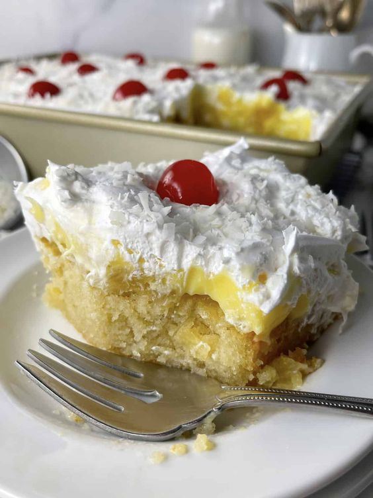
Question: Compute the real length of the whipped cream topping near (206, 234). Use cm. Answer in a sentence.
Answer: It measures roughly 10.0 cm.

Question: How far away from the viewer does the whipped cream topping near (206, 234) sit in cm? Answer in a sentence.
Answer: It's about 24.4 cm away.

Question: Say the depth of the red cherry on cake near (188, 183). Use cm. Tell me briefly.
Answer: 25.9 cm or so.

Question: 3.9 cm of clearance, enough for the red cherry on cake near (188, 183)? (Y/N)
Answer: Y

